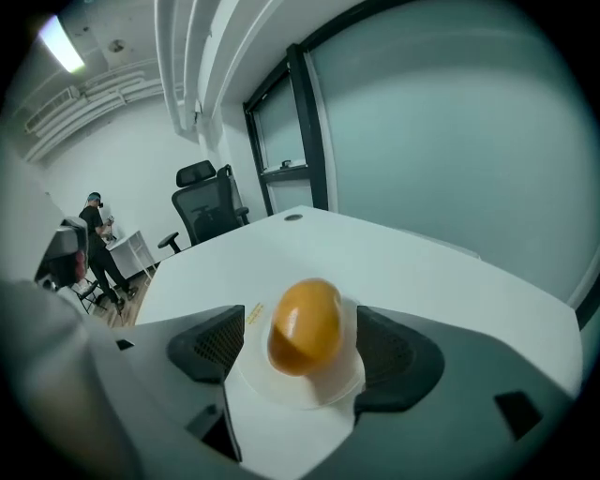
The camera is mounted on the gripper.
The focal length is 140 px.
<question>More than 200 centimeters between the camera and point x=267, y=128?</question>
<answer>no</answer>
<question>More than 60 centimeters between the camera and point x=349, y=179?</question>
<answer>yes</answer>
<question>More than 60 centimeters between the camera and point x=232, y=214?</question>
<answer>yes</answer>
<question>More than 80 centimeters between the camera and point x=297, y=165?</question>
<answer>yes</answer>
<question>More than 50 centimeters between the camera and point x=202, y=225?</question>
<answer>yes</answer>
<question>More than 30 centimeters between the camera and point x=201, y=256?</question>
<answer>yes</answer>
